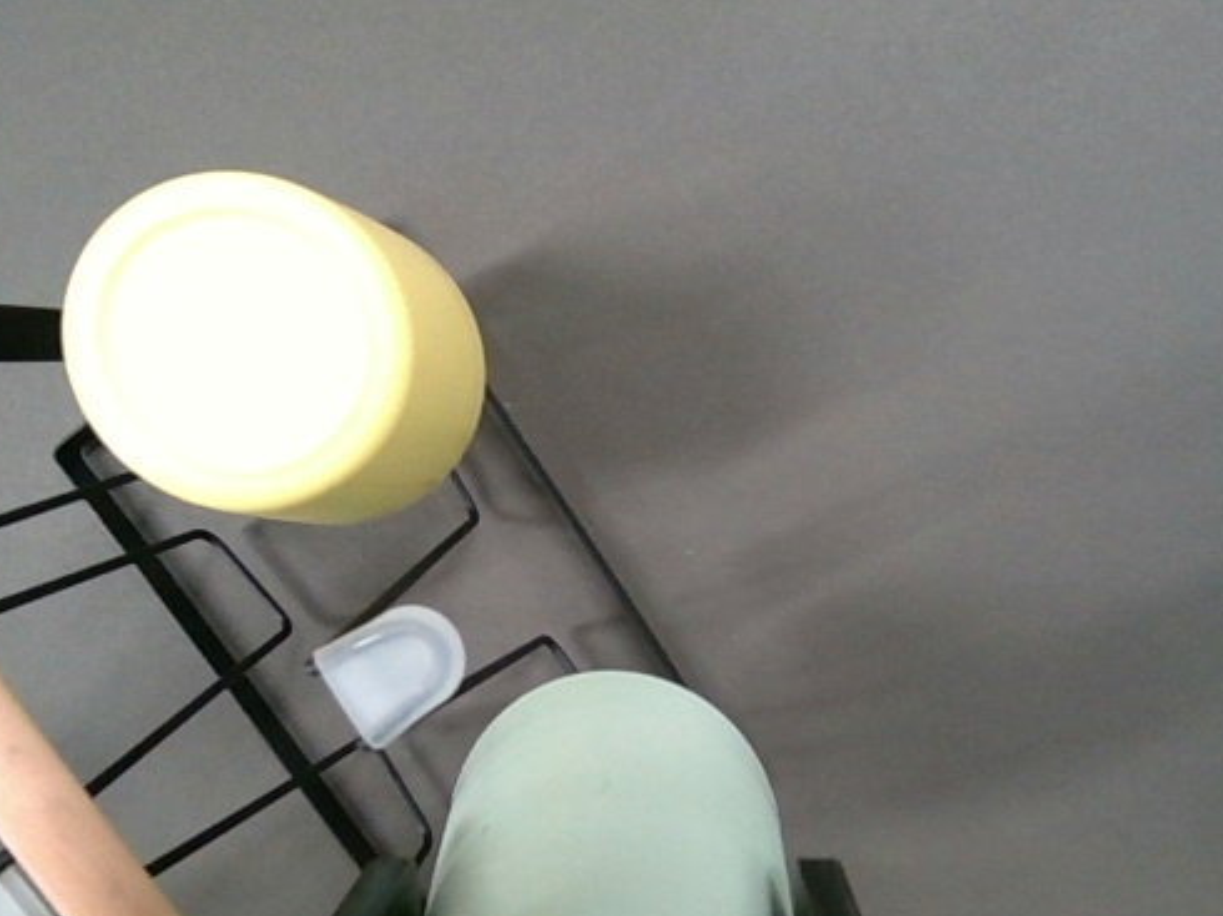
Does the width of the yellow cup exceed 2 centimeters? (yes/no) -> yes
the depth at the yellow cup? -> 15.8 centimeters
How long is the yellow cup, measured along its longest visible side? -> 7.7 centimeters
